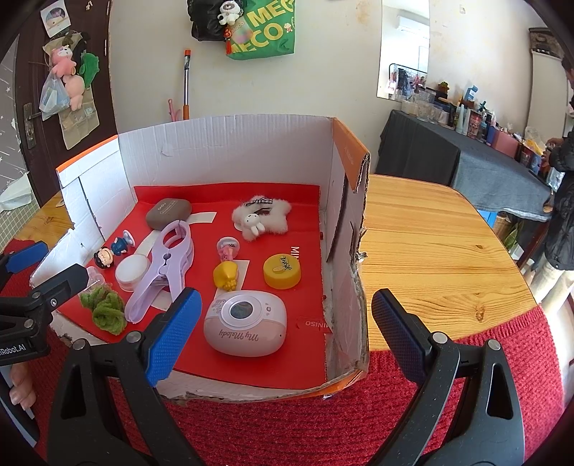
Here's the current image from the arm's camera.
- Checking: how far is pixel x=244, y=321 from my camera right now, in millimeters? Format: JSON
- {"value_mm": 116}
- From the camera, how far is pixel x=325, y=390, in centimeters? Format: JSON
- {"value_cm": 7.1}
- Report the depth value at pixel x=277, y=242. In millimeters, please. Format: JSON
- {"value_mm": 213}
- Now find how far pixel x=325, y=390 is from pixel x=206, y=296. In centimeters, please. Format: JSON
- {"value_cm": 12.1}
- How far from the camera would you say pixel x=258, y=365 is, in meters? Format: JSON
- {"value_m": 0.115}
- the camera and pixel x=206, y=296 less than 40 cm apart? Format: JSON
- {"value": true}
